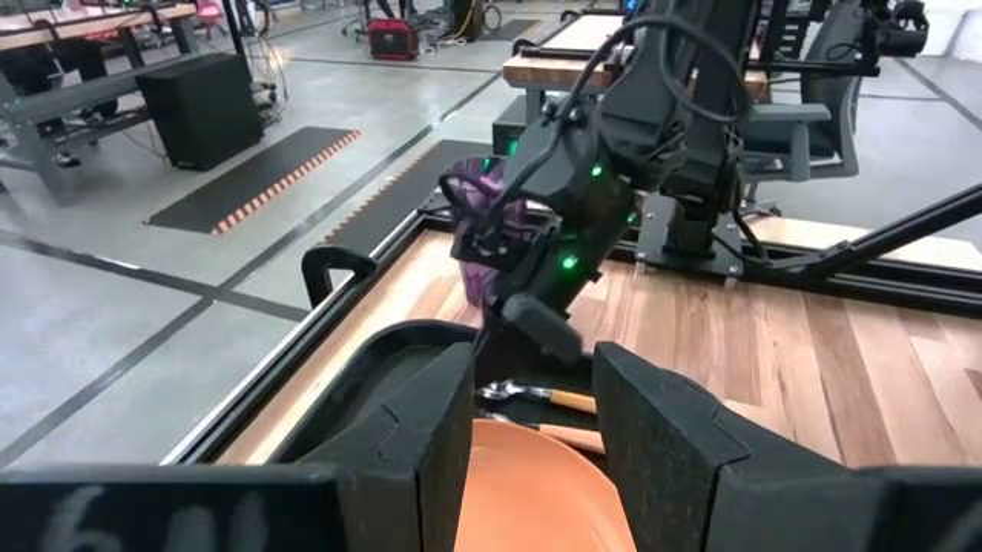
Looking at the image, the black tray at (401, 350) is positioned relative to the plate at (540, 506) in this vertical direction: up.
to line up with the gripper, the black tray at (401, 350) should go in the frame to the right.
The gripper lines up with the plate at (540, 506) by moving to the right.
